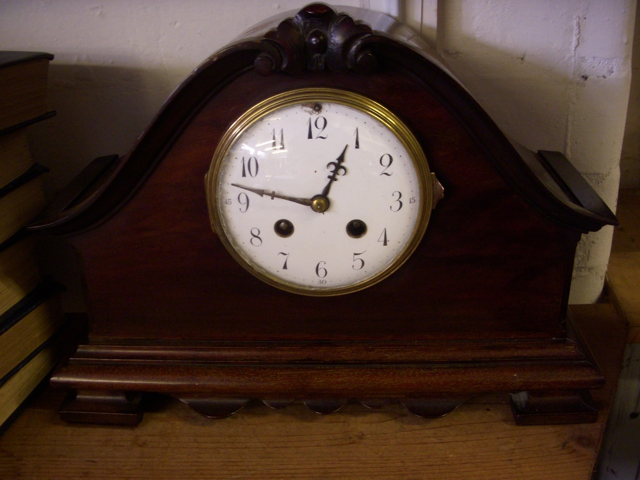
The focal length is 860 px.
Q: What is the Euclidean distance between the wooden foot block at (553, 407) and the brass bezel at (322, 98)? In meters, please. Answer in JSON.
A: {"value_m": 0.247}
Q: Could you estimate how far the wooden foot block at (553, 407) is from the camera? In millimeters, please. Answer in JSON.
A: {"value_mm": 551}
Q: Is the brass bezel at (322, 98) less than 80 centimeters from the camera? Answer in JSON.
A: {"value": true}
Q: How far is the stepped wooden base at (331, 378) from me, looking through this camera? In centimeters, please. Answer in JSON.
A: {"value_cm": 54.0}
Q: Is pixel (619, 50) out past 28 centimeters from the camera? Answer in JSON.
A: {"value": true}
